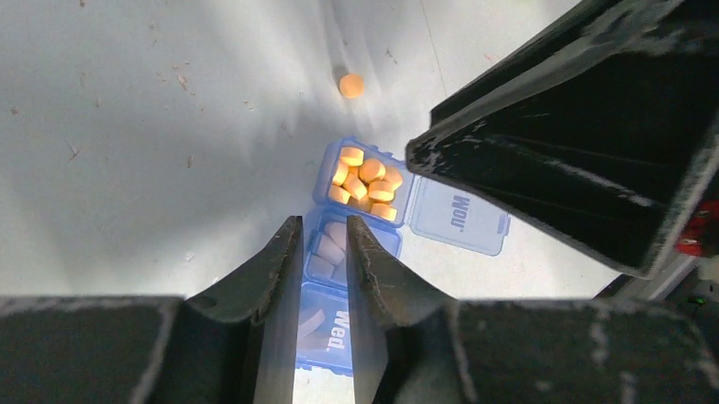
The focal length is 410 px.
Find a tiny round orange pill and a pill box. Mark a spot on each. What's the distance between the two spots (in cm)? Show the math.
Tiny round orange pill: at (351, 85), depth ≈ 17.8 cm
Pill box: at (324, 328), depth ≈ 15.3 cm
Gap across the image ≈ 9.7 cm
Depth gap = 17.8 - 15.3 = 2.5 cm
Distance = √(gap across the image² + depth gap²) = √(9.7² + 2.5²) = 10.0 cm
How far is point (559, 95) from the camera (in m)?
0.11
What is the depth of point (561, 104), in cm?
10.7
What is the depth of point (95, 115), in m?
0.13
